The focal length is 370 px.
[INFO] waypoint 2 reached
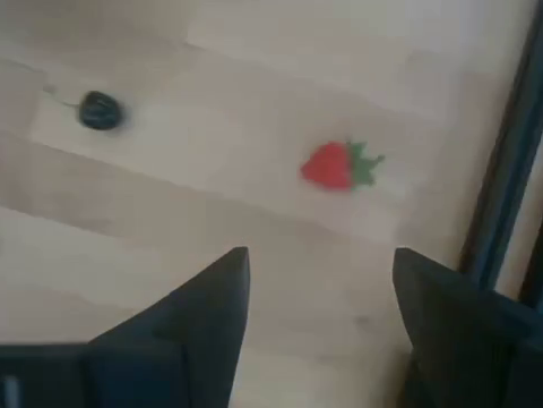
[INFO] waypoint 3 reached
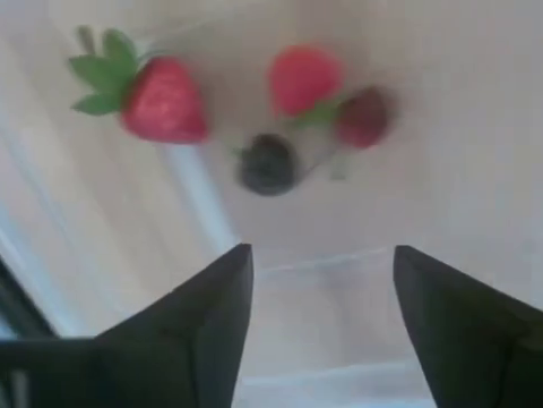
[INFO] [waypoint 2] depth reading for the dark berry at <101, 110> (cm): 24
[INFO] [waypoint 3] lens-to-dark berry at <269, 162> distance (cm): 16
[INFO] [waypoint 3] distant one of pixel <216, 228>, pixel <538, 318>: pixel <216, 228>
